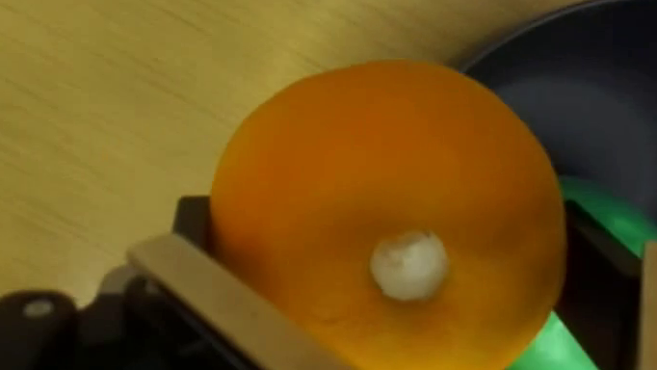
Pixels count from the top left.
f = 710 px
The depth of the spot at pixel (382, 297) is 0.131 metres.
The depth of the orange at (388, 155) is 0.129 metres.
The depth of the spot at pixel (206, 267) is 0.114 metres.
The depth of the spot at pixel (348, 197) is 0.128 metres.
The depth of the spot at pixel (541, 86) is 0.290 metres.
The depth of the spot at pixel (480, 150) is 0.134 metres.
